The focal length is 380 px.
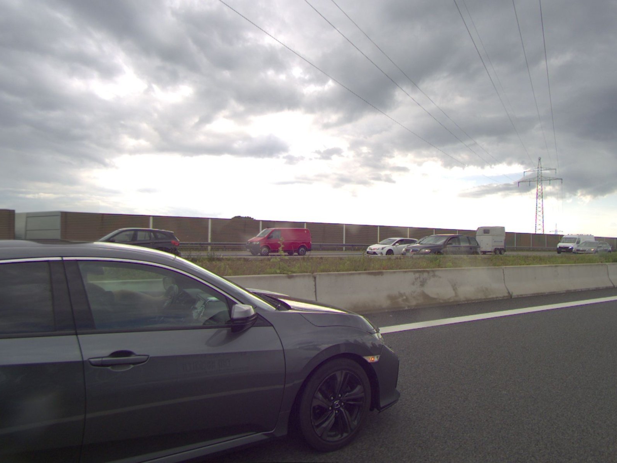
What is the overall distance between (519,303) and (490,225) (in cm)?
3436

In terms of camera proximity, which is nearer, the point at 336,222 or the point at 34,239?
the point at 34,239

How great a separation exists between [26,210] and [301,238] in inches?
781

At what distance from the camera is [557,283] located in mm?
11723

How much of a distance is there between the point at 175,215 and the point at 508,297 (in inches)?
1102

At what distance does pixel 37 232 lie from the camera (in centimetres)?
2699

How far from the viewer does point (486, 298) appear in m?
9.47

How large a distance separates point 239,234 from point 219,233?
1925 mm

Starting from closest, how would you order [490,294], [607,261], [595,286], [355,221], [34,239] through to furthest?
[490,294], [595,286], [607,261], [34,239], [355,221]

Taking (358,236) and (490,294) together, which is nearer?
(490,294)

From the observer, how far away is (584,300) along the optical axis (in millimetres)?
9613

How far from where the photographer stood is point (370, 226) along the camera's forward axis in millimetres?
43950

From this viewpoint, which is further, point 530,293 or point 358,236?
point 358,236

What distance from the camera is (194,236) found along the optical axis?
54.1 ft

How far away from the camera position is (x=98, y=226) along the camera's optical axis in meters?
29.1

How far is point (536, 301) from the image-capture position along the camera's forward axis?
30.0 feet

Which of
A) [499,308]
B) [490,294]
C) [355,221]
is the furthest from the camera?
[355,221]

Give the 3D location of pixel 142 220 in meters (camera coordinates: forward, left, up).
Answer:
(30.82, 13.65, 0.88)

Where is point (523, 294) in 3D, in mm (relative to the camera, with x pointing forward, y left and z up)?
(10242, -5685, -1607)

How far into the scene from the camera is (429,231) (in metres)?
49.7

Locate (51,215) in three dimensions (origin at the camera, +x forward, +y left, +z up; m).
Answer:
(27.43, 19.02, 1.16)

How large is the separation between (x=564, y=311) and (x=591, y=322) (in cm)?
98

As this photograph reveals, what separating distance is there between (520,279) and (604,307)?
7.73 ft
